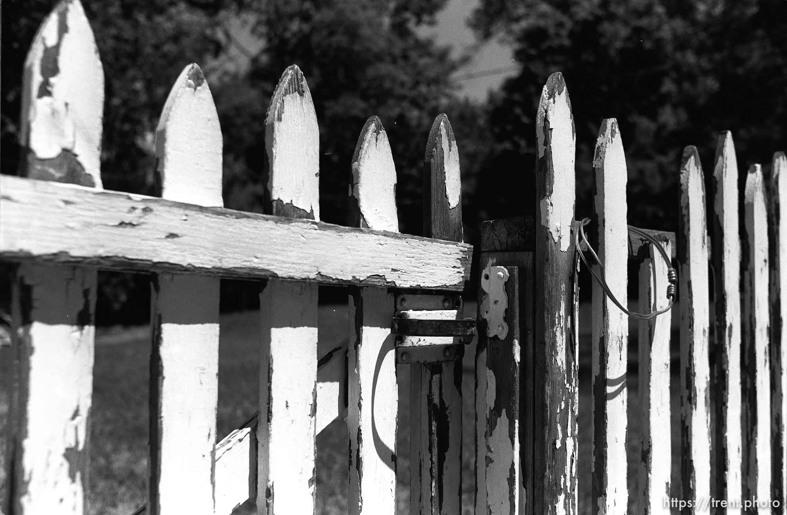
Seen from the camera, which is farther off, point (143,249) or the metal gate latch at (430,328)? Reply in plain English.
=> Given point (143,249) and the metal gate latch at (430,328), the farther one from the lens is the metal gate latch at (430,328).
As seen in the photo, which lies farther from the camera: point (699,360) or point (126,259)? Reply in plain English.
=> Between point (699,360) and point (126,259), the object deeper in the scene is point (699,360).
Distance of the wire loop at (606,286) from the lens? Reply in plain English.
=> The photo places the wire loop at (606,286) at a depth of 1.83 m.
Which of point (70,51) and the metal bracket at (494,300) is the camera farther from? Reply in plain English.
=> When point (70,51) and the metal bracket at (494,300) are compared by camera distance, the farther is the metal bracket at (494,300).
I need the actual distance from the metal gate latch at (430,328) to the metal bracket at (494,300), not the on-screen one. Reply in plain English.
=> As the crow flies, the metal gate latch at (430,328) to the metal bracket at (494,300) is 0.14 m.
